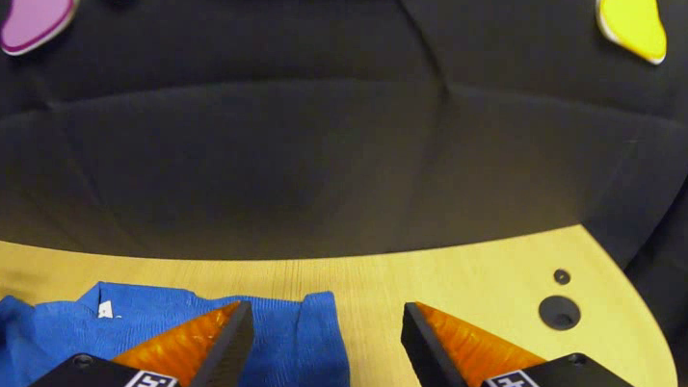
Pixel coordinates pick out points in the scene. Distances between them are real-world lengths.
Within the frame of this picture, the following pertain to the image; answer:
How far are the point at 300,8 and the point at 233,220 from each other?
0.756 feet

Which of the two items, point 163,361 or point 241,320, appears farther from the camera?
point 241,320

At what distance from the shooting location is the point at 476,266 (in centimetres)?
33.4

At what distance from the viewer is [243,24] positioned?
6.66 inches

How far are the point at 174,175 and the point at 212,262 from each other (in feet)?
0.474

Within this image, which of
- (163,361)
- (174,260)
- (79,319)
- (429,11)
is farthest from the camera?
(174,260)

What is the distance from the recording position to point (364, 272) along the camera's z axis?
0.333 metres

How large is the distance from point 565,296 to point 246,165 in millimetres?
382

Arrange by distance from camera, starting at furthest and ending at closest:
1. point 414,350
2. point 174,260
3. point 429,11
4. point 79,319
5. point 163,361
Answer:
point 174,260, point 79,319, point 429,11, point 414,350, point 163,361

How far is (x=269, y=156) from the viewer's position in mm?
247

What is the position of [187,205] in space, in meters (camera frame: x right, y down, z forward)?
(-0.154, 0.014, 0.276)

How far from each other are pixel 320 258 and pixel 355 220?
0.257ft

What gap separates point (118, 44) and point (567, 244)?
56.5cm

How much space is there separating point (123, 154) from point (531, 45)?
0.372 metres

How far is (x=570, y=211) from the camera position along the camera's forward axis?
13.63 inches

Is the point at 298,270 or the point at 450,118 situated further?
the point at 298,270

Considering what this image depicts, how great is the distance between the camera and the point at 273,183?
26.7cm

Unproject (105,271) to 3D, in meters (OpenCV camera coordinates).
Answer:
(-0.311, 0.121, 0.303)

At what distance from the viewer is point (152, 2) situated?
14.3cm

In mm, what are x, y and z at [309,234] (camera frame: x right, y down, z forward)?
(-35, 49, 319)

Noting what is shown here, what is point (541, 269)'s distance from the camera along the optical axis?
0.317m

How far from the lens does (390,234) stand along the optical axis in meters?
0.331

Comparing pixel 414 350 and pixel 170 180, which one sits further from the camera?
pixel 170 180
